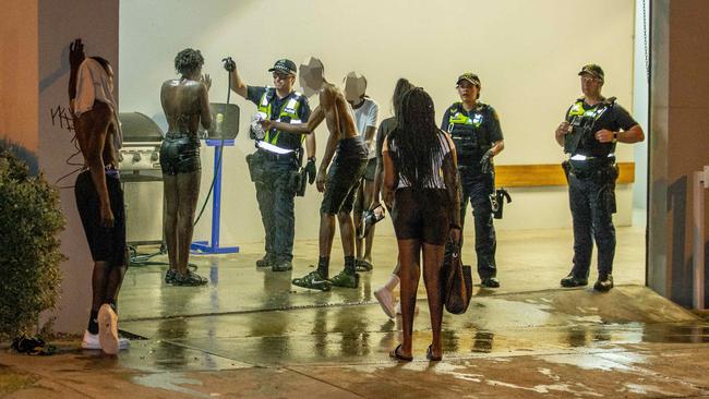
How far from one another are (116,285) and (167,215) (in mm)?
3399

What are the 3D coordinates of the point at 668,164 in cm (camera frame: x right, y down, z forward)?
(292, -33, 1152)

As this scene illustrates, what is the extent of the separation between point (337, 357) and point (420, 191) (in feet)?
4.41

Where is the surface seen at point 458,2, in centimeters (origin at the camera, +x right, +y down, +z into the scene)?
(137, -259, 1627)

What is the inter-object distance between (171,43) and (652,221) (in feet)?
18.8

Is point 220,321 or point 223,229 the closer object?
point 220,321

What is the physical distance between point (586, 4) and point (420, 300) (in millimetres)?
7376

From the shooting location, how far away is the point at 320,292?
1152cm

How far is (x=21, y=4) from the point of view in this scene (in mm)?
8617

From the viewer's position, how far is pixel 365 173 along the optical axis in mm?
13211

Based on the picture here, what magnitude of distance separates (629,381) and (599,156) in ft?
12.4

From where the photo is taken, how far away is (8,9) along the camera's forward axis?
28.3 feet

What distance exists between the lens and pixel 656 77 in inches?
459

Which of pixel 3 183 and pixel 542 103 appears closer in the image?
pixel 3 183

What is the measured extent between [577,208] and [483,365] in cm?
367

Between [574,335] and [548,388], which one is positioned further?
[574,335]

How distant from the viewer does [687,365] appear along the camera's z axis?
8.77 meters

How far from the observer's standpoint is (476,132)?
12.0m

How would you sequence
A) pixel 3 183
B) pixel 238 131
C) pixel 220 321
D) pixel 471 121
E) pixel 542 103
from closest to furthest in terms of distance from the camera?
pixel 3 183 → pixel 220 321 → pixel 471 121 → pixel 238 131 → pixel 542 103

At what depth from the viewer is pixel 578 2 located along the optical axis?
17.1 meters

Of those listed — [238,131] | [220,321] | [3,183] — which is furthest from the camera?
[238,131]

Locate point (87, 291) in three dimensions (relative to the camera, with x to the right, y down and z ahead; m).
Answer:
(-1.94, 0.67, 8.99)

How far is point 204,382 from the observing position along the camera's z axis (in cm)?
761
